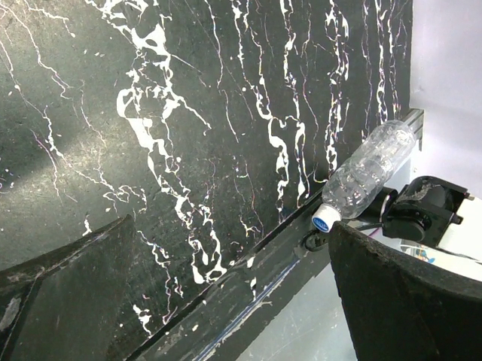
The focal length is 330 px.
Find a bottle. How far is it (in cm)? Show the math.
Pixel: (356, 182)
Opposite edges: (346, 161), (379, 192)
Size in the image = √((379 − 346)² + (192 − 161)²) = 45 px
Actual size ≈ 6.1 cm
Depth = focal length × actual size ÷ size in the image = 330 × 6.1 ÷ 45 = 44.7 cm
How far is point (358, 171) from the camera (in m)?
0.443
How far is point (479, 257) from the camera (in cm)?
40.3
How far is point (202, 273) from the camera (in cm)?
33.2
